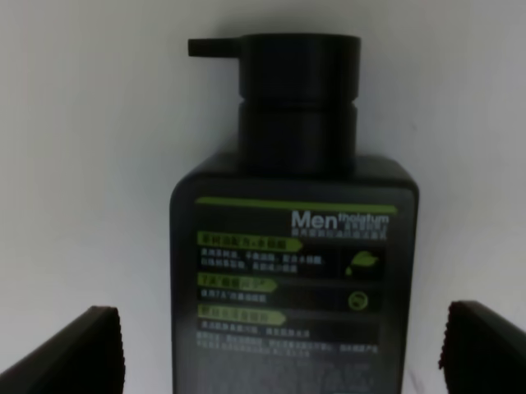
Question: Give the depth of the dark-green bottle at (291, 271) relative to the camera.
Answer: 12.7 centimeters

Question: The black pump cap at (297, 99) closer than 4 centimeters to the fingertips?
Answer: no

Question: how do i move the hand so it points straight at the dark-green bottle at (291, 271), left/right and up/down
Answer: 0.3 centimeters right, 1.0 centimeters up

